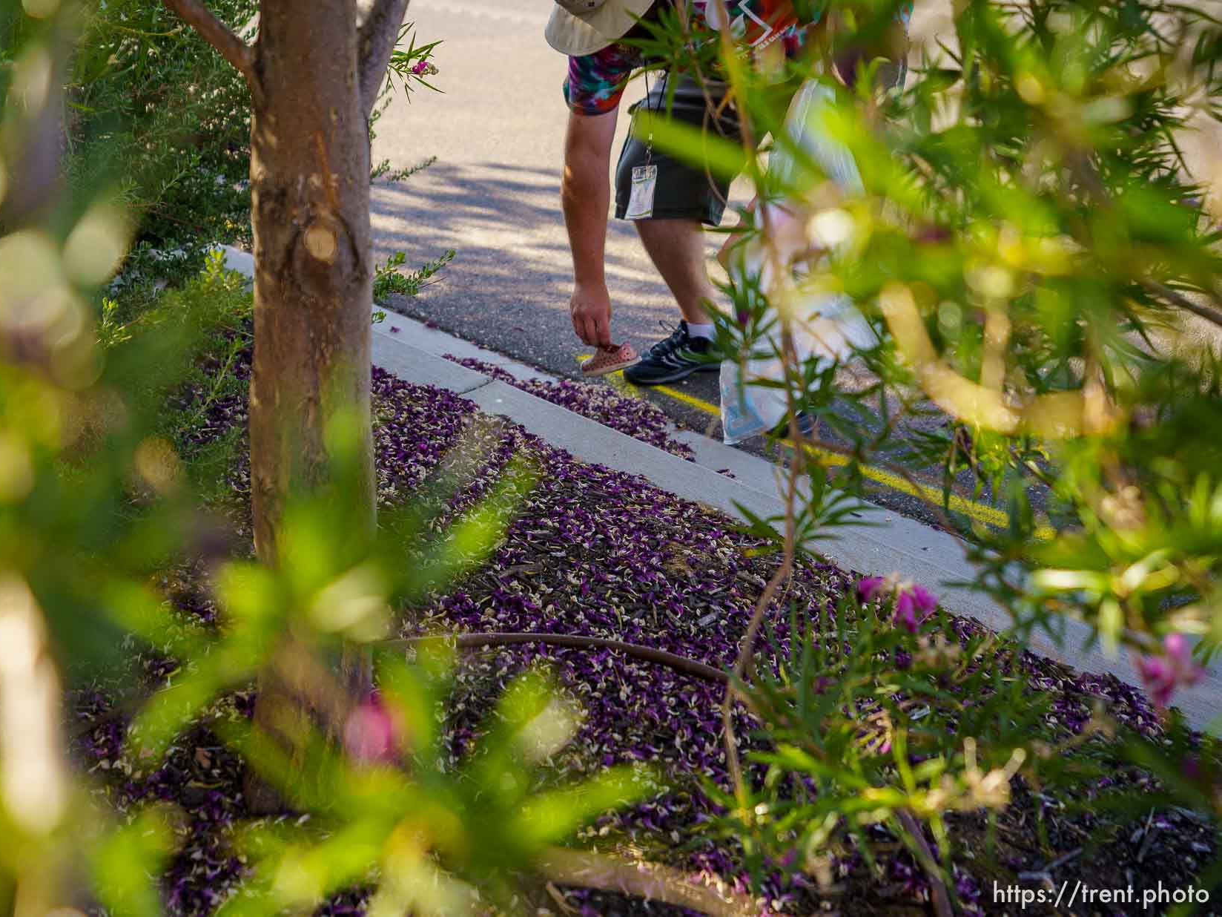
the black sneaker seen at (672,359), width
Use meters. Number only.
0.09

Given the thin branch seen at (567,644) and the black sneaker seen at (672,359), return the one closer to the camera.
thin branch

